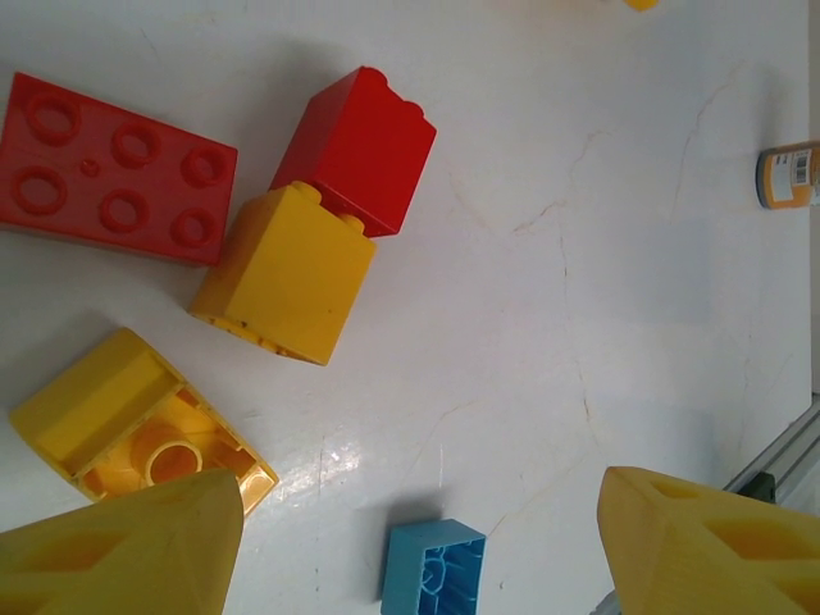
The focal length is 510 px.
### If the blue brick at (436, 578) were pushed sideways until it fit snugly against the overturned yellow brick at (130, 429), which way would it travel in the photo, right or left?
left

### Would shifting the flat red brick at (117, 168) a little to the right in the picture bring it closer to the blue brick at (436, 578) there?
yes

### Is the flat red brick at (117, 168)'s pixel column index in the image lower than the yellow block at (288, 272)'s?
yes

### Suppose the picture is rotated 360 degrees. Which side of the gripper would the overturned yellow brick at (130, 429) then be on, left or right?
left

